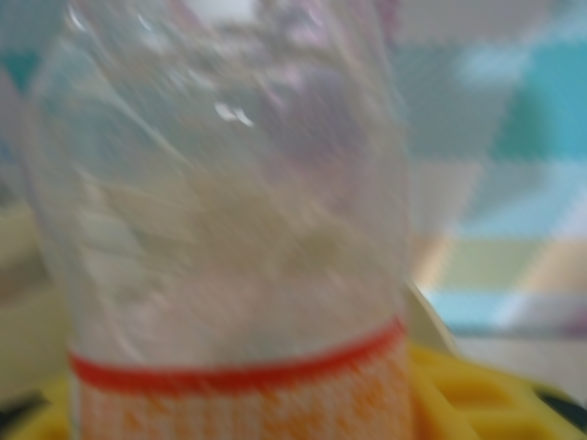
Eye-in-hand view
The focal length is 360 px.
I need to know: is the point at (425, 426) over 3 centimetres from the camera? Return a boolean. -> true
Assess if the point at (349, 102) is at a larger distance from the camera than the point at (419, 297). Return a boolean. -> true
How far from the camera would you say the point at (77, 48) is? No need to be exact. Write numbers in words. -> twenty-three centimetres
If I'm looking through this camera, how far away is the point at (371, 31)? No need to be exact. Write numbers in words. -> twenty-two centimetres
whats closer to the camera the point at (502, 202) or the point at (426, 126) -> the point at (426, 126)
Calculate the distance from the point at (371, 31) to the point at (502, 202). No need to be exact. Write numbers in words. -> nineteen centimetres
